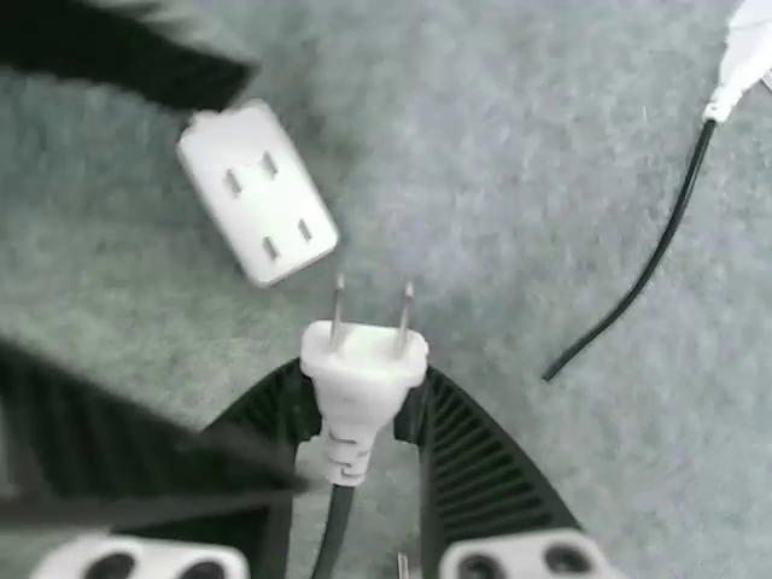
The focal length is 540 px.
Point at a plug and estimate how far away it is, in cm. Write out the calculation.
Pixel: (363, 367)
Edges: (313, 380), (422, 380)
Span in the image = 422 - 313 = 109 px
True span: about 2.2 cm
Depth = focal length * true span / span in the image = 540 * 2.2 / 109 = 10.9 cm
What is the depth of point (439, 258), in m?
0.21
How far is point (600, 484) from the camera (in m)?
0.26
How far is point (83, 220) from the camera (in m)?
0.17
